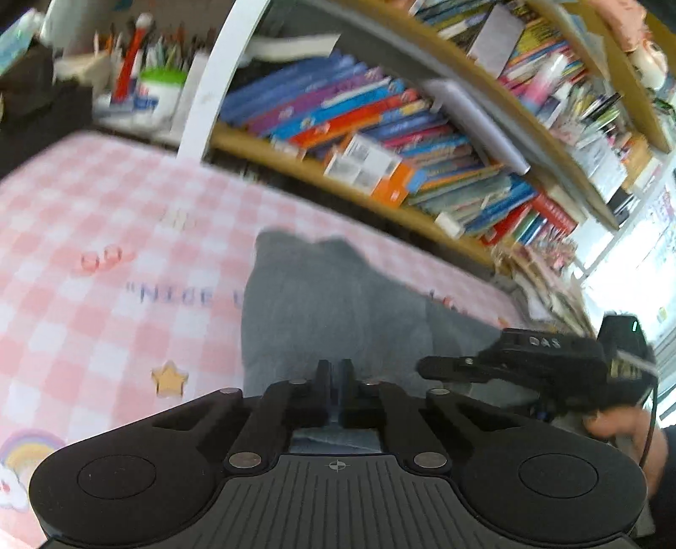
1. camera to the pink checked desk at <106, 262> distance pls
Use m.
0.219 m
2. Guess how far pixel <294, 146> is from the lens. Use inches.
18.8 in
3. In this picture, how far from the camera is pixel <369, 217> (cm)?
59.1 cm
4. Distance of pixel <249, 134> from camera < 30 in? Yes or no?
yes
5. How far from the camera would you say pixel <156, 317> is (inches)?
8.5 in
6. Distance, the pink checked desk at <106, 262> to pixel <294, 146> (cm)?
35.7 cm
